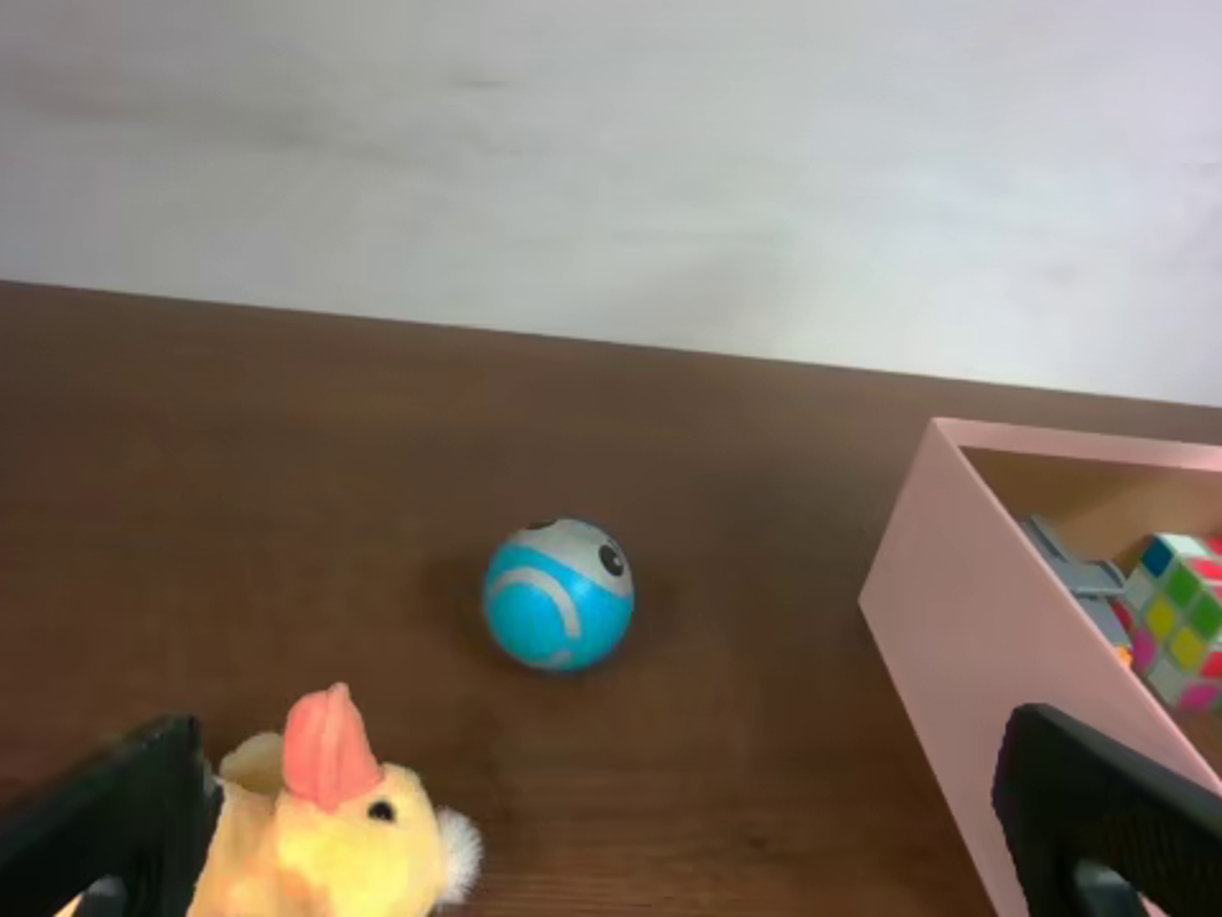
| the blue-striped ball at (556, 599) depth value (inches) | 12 |
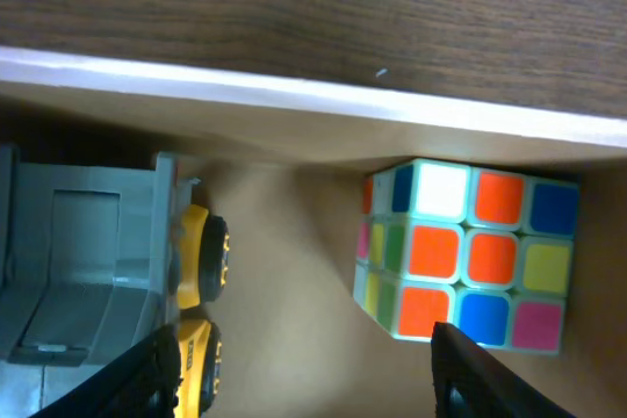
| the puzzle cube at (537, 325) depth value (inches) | 5 |
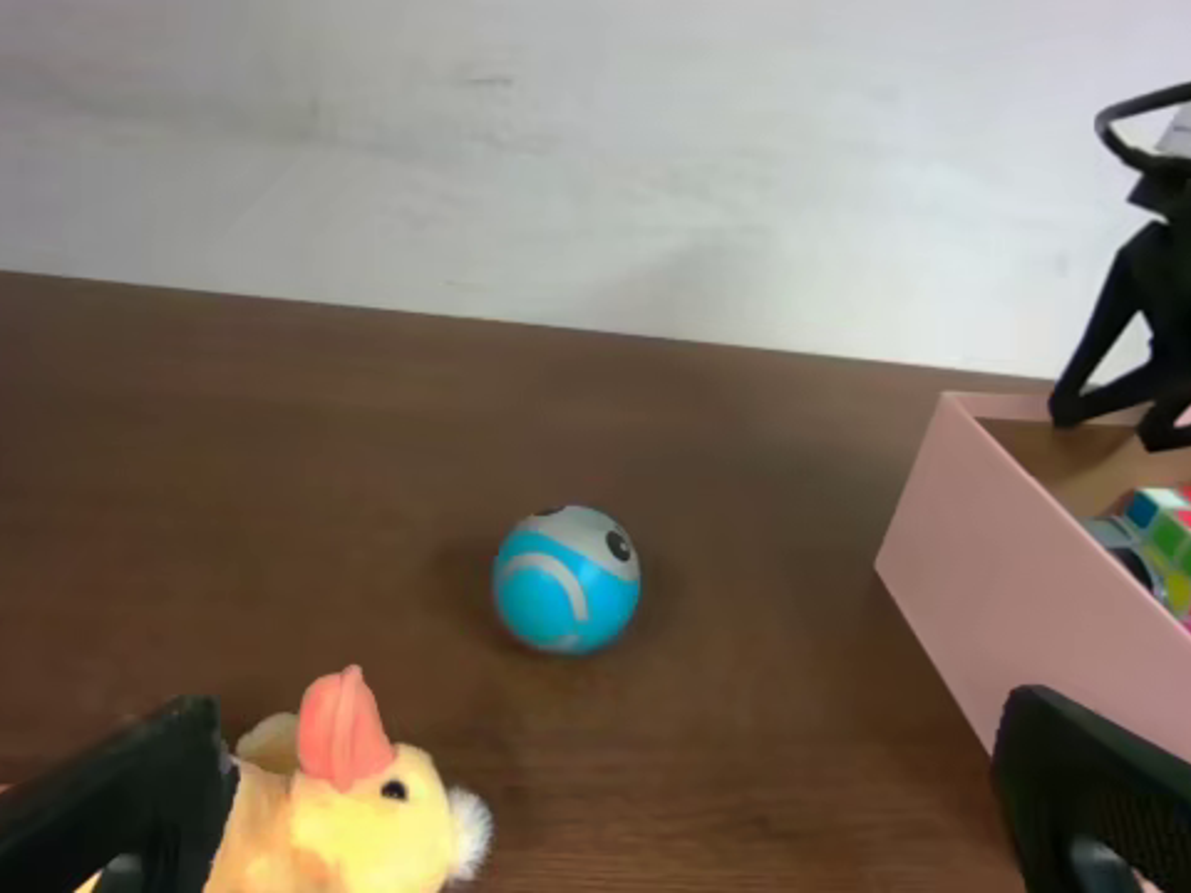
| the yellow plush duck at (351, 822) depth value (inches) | 8 |
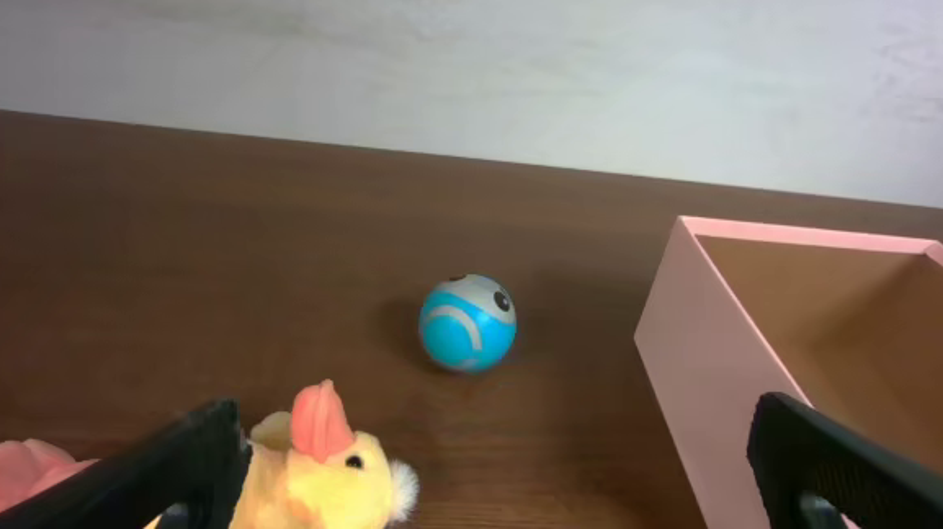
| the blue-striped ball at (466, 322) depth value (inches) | 12 |
